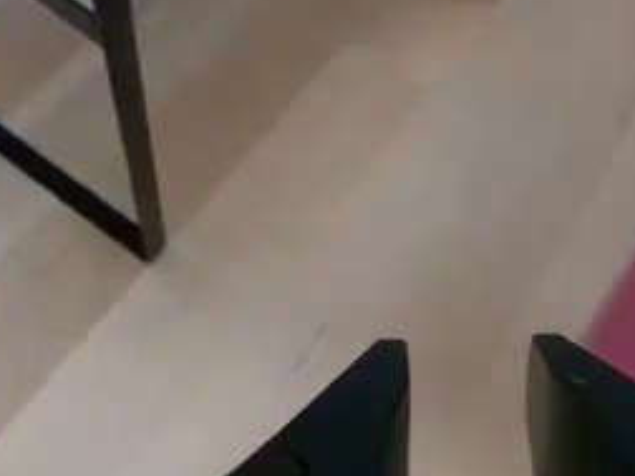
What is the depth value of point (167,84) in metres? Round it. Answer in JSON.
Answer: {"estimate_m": 0.40}
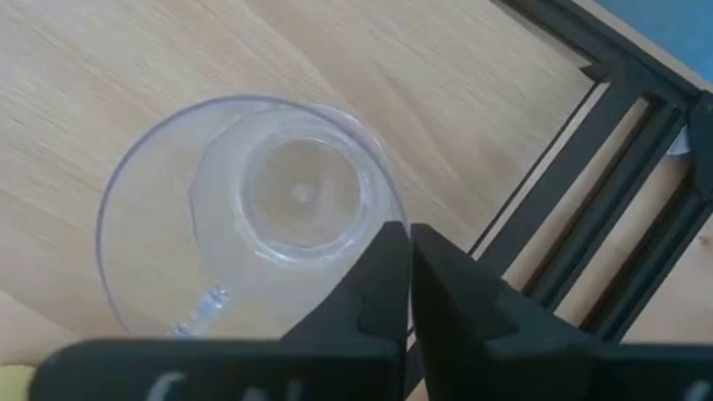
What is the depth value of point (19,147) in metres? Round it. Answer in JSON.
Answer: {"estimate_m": 0.19}
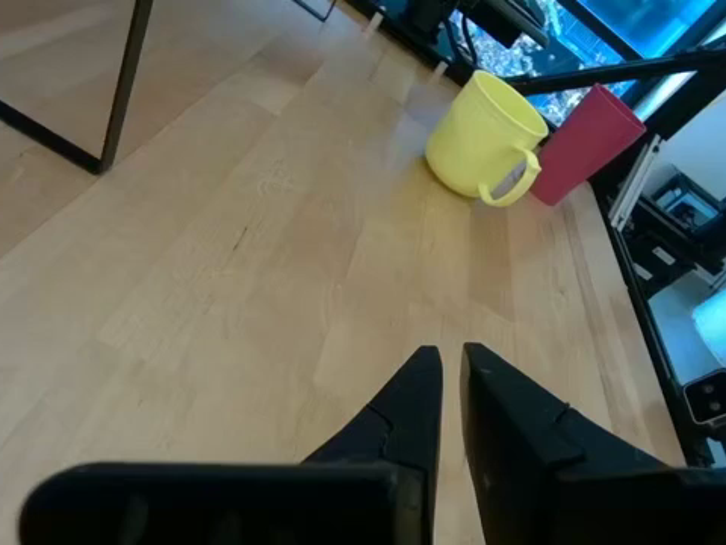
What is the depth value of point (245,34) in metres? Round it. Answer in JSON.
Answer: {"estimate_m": 0.48}
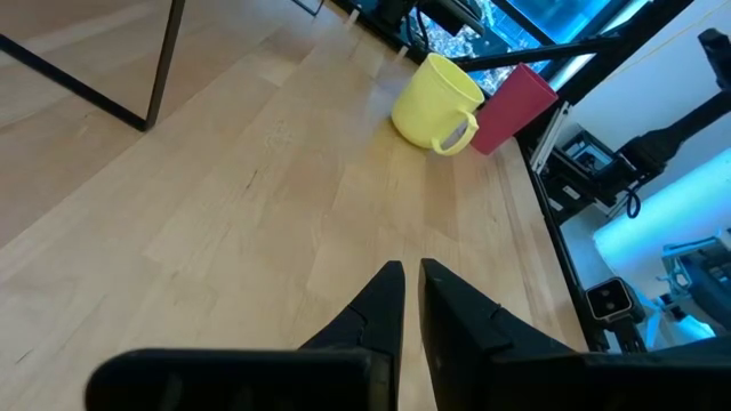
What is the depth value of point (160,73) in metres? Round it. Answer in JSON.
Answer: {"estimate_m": 0.24}
